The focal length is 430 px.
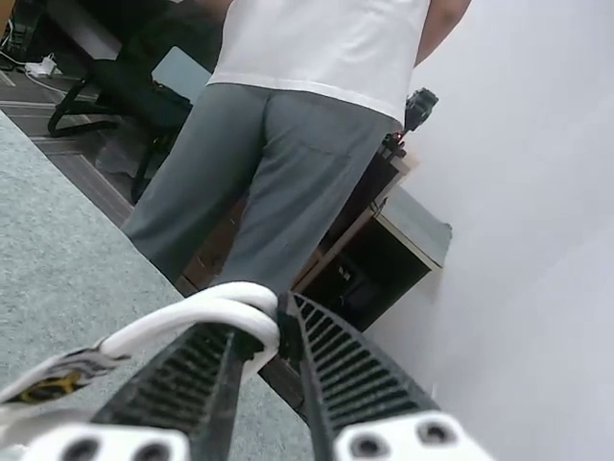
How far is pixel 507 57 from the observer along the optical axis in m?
1.745

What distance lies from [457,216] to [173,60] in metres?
1.359

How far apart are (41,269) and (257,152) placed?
479 mm

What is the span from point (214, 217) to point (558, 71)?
4.958 ft

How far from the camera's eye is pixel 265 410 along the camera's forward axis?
21.24 inches

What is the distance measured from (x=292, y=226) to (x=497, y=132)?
1312mm

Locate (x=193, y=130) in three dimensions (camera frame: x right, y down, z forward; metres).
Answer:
(-0.218, -0.196, 0.882)

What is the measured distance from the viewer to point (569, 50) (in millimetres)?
1662

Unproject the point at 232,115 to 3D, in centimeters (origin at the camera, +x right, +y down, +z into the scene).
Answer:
(-13.2, -21.5, 84.2)

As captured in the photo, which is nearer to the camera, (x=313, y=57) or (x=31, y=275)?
(x=31, y=275)

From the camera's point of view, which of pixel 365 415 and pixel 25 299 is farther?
pixel 25 299

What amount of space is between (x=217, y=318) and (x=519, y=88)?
6.391 ft

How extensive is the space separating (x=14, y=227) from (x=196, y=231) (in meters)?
0.442

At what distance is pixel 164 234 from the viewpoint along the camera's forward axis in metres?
0.922

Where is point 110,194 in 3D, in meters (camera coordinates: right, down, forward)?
(-0.749, -0.129, 1.722)

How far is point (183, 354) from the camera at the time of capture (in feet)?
0.336

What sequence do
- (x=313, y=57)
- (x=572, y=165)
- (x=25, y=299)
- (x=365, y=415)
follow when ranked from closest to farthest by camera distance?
(x=365, y=415) → (x=25, y=299) → (x=313, y=57) → (x=572, y=165)

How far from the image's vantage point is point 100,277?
53.2 cm

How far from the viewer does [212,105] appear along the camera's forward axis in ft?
2.811

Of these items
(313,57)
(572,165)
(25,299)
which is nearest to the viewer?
(25,299)

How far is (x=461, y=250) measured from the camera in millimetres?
1785

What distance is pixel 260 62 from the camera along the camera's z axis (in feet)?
2.662

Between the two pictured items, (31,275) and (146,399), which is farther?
(31,275)
